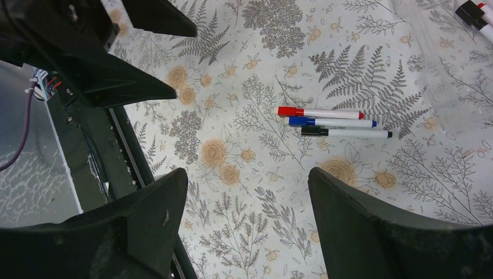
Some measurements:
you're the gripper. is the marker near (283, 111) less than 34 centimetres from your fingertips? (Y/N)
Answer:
Y
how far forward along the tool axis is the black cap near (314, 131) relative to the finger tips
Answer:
13.1 centimetres
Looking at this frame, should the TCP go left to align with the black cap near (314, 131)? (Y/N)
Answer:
N
